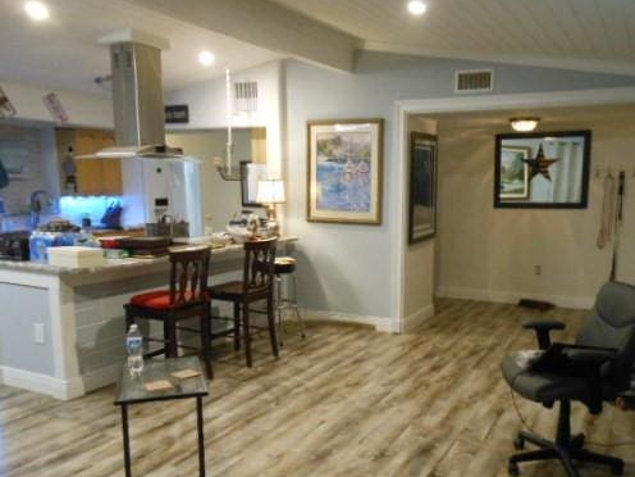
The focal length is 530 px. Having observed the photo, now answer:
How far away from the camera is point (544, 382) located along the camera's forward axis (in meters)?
2.46

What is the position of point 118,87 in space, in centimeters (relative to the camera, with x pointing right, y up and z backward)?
(-155, 117, -428)

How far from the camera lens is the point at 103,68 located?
522 centimetres

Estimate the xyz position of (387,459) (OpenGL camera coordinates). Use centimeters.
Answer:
(38, -119, -280)

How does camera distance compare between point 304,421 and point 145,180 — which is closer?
point 304,421

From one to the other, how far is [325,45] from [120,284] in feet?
8.66

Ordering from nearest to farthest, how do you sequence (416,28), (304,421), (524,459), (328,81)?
(524,459) → (304,421) → (416,28) → (328,81)

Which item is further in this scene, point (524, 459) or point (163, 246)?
point (163, 246)

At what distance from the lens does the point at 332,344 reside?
15.8 feet

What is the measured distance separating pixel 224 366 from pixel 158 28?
105 inches

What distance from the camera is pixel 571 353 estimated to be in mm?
2421

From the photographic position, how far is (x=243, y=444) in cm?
300

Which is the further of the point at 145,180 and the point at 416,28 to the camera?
the point at 145,180

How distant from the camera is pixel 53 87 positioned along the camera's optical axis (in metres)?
5.84

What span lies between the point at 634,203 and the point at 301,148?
365 cm

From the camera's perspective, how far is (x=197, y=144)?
800cm

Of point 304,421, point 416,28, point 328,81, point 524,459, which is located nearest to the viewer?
point 524,459

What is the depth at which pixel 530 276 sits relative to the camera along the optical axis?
6.26 metres

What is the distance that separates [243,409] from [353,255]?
2.26 meters

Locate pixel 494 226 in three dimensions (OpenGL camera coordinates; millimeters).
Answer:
(2170, 148, -6387)

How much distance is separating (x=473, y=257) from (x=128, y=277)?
4163mm

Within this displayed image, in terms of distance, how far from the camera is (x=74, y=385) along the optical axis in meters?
3.69

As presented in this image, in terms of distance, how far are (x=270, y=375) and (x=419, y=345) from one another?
1.47m
